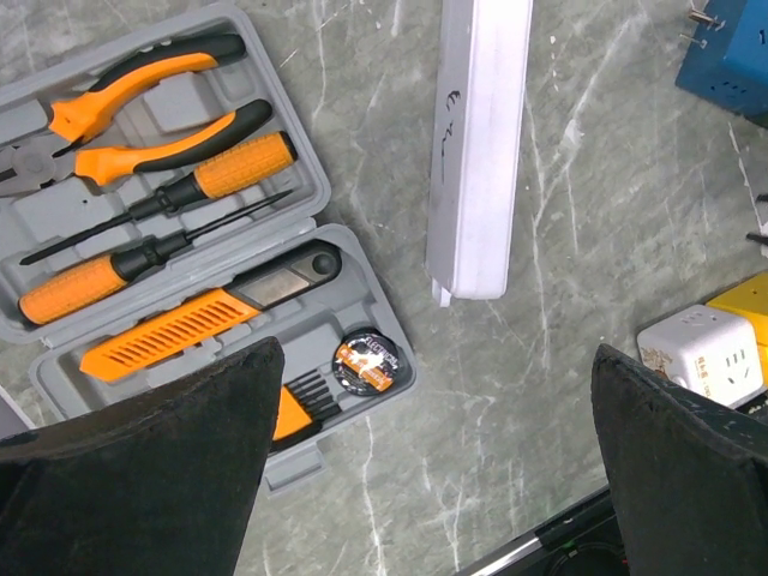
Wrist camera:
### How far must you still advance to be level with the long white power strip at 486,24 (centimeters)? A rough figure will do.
18 cm

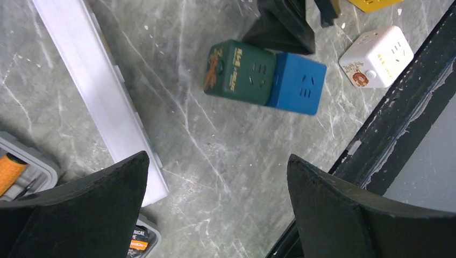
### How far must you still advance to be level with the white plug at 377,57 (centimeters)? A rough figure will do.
17 cm

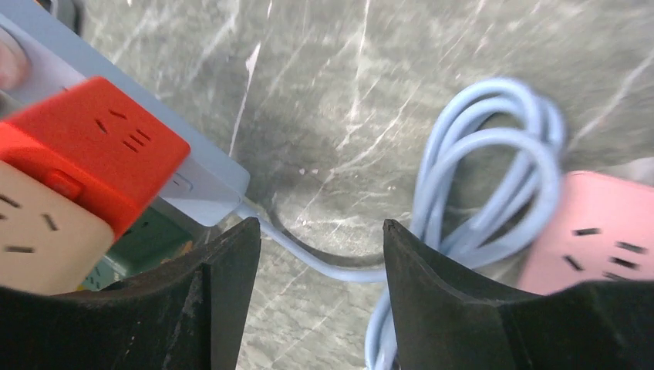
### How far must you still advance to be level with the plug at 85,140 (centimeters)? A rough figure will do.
2 cm

